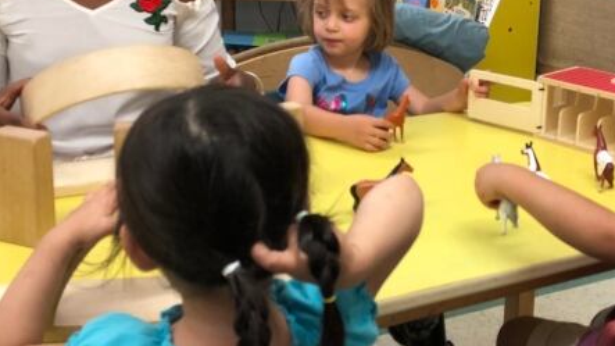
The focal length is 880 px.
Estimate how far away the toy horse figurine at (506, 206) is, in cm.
125.4
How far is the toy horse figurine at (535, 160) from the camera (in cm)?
146.7
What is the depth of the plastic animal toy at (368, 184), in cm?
131.1
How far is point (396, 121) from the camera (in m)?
1.671
